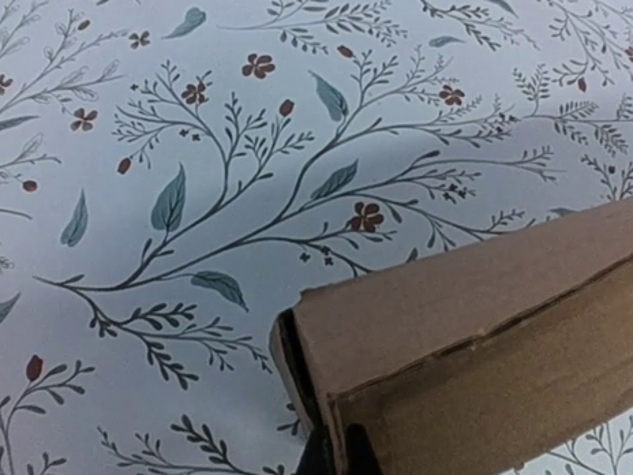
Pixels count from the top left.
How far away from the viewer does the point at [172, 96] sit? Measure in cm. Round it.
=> 22 cm
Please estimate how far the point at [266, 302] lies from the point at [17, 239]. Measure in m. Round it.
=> 0.12 m
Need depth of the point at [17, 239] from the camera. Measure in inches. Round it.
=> 7 in
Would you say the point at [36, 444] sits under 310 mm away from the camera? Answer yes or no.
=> yes
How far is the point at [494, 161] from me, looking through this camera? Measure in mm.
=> 228 mm
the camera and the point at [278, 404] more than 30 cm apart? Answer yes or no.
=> no
